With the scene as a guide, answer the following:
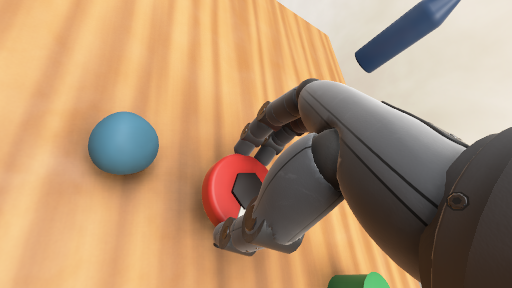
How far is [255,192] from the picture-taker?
7.00 inches

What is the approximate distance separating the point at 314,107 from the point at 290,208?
4.6cm

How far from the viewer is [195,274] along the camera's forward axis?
169 mm

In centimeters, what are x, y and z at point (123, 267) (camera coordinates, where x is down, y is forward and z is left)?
(7.8, 14.6, 8.4)

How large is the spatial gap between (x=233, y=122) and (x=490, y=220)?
0.747ft

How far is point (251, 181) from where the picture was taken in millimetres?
180

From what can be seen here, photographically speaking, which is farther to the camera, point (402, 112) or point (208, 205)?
point (208, 205)

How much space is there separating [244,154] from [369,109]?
0.124 meters

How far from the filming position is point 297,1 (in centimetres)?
189.3

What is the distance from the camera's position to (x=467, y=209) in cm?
4.5

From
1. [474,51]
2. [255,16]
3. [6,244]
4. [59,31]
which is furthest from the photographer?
[474,51]

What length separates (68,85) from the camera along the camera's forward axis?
0.172 meters

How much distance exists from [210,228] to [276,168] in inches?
4.73

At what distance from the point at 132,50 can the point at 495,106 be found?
1.182 meters

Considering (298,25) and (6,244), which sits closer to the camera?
(6,244)

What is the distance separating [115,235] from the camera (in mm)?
151

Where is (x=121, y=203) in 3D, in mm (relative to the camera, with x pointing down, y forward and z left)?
(41, 160, 93)

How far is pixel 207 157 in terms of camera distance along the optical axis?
0.710 ft

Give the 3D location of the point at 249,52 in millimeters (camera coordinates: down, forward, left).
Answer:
(-130, 330, 9)

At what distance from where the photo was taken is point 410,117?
3.06 inches

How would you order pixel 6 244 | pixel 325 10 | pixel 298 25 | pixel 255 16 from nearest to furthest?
pixel 6 244, pixel 255 16, pixel 298 25, pixel 325 10

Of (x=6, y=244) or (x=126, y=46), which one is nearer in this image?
(x=6, y=244)

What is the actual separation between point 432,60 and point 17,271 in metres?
1.371
